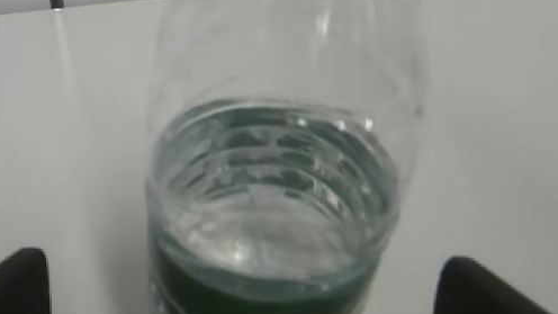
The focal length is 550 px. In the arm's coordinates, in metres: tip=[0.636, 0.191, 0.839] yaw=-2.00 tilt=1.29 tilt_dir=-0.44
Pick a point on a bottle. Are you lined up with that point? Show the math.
Bottle: at (287, 88)
Going straight down, the gripper lands: below the image
Gap right in the image ≈ 0.026 m
Gap up in the image ≈ 0.181 m
Image right, in the arm's axes = (cos(yaw), sin(yaw)) = (cos(-2.00), sin(-2.00)) = (-0.416, -0.909)
Image up, in the arm's axes = (-sin(yaw), cos(yaw)) = (0.909, -0.416)
Move = gap right × image right + gap up × image up = 0.026 × (-0.416, -0.909) + 0.181 × (0.909, -0.416) = (0.154, -0.099) m
Goal = tip + move = (0.636, 0.191) + (0.154, -0.099) = (0.790, 0.092) m
Distance to move = √(0.154² + (-0.099)²) = 0.183 m
Lined up (within 0.02 m)? 0.183 ≥ 0.02, so no
